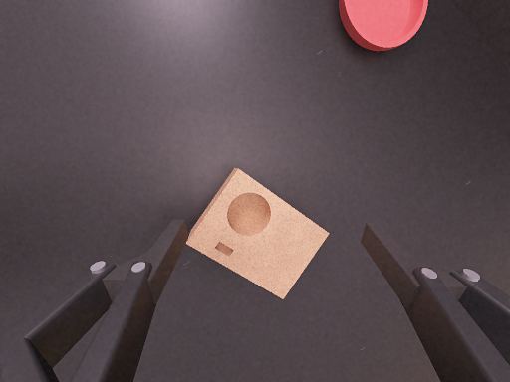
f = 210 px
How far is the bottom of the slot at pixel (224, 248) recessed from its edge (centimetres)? 0.5 centimeters
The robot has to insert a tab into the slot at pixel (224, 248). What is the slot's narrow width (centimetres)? 0.6 centimeters
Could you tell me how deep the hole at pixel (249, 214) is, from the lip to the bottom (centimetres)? 1.6 centimeters
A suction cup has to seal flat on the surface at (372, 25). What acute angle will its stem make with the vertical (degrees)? 0°
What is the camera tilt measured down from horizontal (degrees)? 77°
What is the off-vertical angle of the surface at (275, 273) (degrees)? 90°
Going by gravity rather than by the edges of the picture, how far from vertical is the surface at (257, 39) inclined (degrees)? 90°
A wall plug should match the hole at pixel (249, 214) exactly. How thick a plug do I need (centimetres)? 3.1 centimeters
